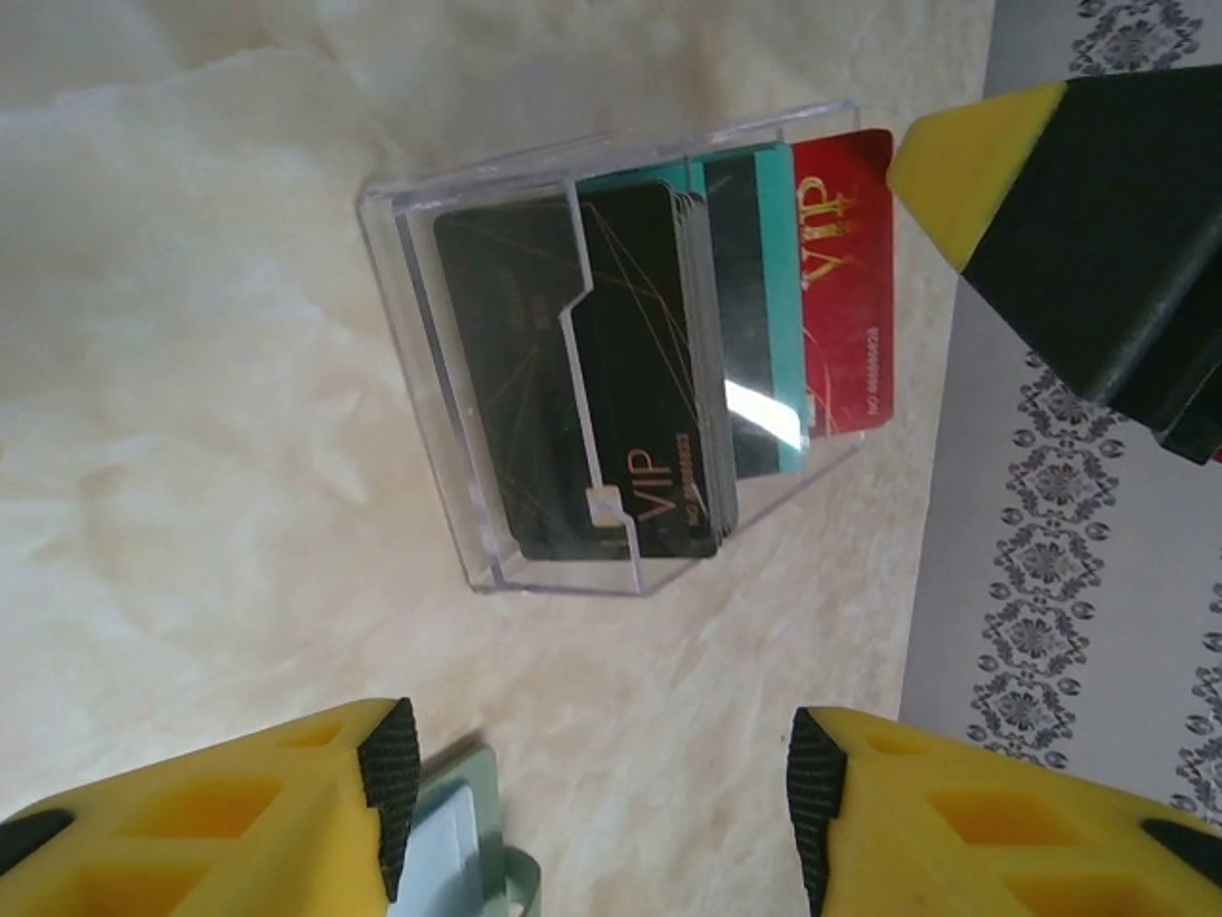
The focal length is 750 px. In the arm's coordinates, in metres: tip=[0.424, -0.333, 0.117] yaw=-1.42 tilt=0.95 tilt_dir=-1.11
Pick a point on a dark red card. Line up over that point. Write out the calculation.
Dark red card: pixel (846, 211)
Where the gripper would land: (224, 574)
Gap right in the picture ≈ 0.138 m
Gap up in the picture ≈ 0.079 m
Picture right, in the arm's axes = (cos(yaw), sin(yaw)) = (cos(-1.42), sin(-1.42)) = (0.150, -0.989)
Picture up, in the arm's axes = (-sin(yaw), cos(yaw)) = (0.989, 0.150)
Move = gap right × picture right + gap up × picture up = 0.138 × (0.150, -0.989) + 0.079 × (0.989, 0.150) = (0.099, -0.125) m
New position = tip + move = (0.424, -0.333) + (0.099, -0.125) = (0.523, -0.458) m
Distance to move = √(0.099² + (-0.125)²) = 0.159 m
Lined up to begin with (within 0.02 m)? 0.159 ≥ 0.02, so no
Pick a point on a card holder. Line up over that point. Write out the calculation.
Card holder: pixel (575, 486)
Where the gripper would land: (224, 574)
Gap right in the picture ≈ 0.075 m
Gap up in the picture ≈ 0.009 m
Picture right, in the arm's axes = (cos(yaw), sin(yaw)) = (cos(-1.42), sin(-1.42)) = (0.150, -0.989)
Picture up, in the arm's axes = (-sin(yaw), cos(yaw)) = (0.989, 0.150)
Move = gap right × picture right + gap up × picture up = 0.075 × (0.150, -0.989) + 0.009 × (0.989, 0.150) = (0.020, -0.073) m
New position = tip + move = (0.424, -0.333) + (0.020, -0.073) = (0.444, -0.406) m
Distance to move = √(0.020² + (-0.073)²) = 0.076 m
Lined up to begin with (within 0.02 m)? 0.076 ≥ 0.02, so no
